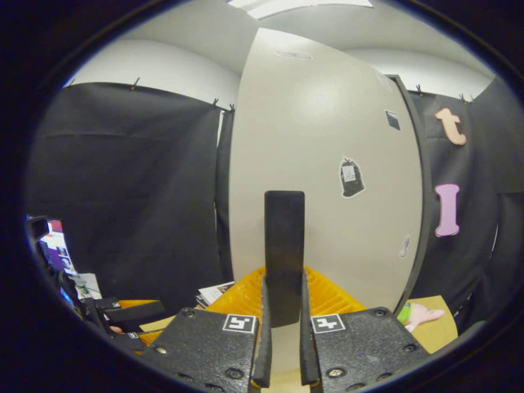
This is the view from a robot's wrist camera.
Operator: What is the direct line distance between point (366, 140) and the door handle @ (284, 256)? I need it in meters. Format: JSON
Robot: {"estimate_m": 0.167}
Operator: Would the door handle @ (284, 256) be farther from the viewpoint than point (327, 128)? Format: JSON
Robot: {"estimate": false}
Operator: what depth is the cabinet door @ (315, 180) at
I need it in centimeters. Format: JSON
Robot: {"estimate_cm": 16.4}
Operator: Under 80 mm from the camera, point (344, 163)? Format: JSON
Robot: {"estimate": false}
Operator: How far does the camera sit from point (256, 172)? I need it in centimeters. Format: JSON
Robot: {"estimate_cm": 15.2}
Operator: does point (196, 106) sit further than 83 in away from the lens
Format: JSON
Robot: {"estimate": false}
